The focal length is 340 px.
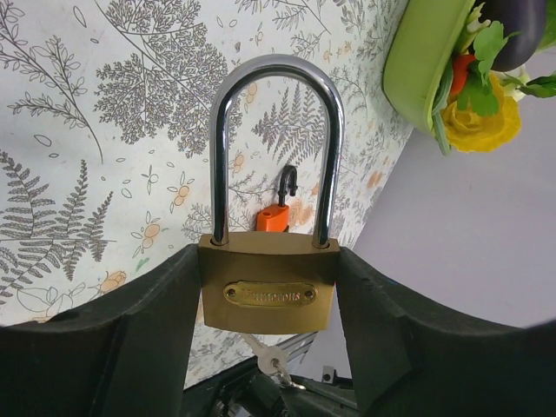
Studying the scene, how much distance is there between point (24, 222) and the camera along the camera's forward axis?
172 mm

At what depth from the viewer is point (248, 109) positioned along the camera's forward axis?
273 millimetres

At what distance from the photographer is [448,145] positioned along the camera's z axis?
1.636 feet

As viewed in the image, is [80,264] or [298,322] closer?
[298,322]

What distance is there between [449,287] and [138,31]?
0.724 meters

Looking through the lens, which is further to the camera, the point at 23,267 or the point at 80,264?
the point at 80,264

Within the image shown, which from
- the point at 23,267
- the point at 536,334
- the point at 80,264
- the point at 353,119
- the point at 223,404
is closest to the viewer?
the point at 536,334

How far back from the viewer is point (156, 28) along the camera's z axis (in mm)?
183

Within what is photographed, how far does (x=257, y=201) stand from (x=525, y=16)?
353 millimetres

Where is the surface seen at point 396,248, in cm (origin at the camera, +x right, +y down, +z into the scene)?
(27.6, 8.2, 74.9)

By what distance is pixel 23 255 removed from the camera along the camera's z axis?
0.178m

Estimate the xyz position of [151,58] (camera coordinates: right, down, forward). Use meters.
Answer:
(-0.067, -0.085, 0.188)

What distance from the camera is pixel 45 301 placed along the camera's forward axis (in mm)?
201

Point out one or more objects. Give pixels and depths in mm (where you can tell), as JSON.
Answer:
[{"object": "closed steel shackle", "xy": [276, 70], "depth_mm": 109}, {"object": "key", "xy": [271, 357]}]

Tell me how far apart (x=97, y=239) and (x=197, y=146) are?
91mm

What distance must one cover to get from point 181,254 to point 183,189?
0.446 ft

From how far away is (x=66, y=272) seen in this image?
204 mm

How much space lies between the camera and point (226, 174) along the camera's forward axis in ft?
0.421
